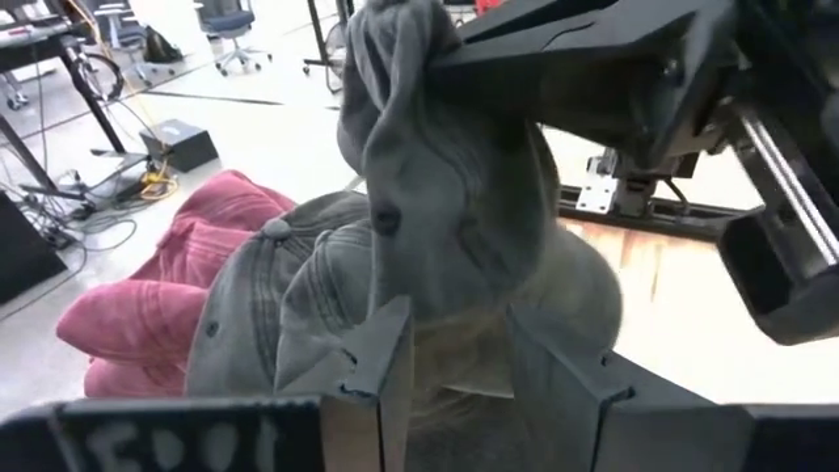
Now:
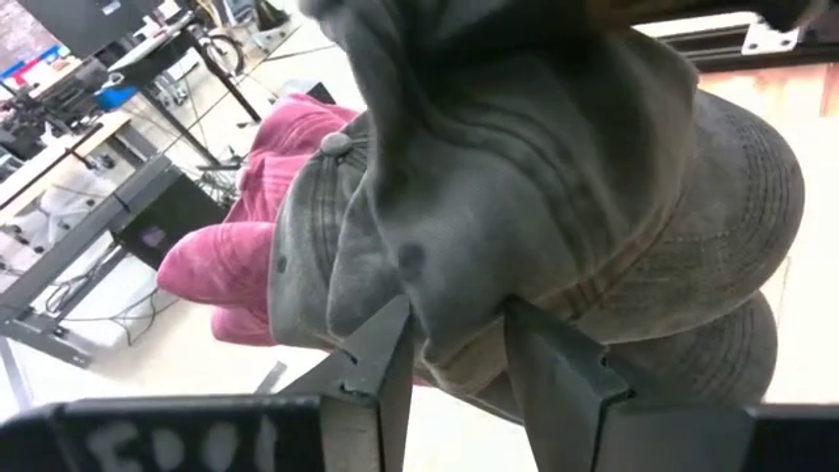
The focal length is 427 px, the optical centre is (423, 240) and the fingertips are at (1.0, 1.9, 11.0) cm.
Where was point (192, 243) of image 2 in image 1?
[109, 294]
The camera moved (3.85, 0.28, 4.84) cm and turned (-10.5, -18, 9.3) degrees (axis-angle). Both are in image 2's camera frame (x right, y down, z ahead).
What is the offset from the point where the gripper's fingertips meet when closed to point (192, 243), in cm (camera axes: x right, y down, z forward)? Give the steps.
Match in image 1: (109, 294)
Lens distortion: small
Without the rotation = (109, 294) rotated by (10.5, 18, -9.3) degrees = (288, 245)
Shift in x = 288 - 192 = 96 px
Pixels from centre = 288 - 423 = -135 px
Depth = (focal length * move right - pixels from centre * move ahead) / shift = (427 * 3.85 - (-135) * 4.84) / 96 = (1643.95 - (-653.4)) / 96 = 2297.35 / 96 = 23.9 cm
Right of the camera: about -13.1 cm
Down from the camera: about 0.2 cm
From the fingertips = (right, down, depth) - fingertips = (-13.1, 0.2, 23.9) - (1.0, 1.9, 11.0) = (-14.1, -1.7, 12.9) cm
Is that point where the fingertips would close? no
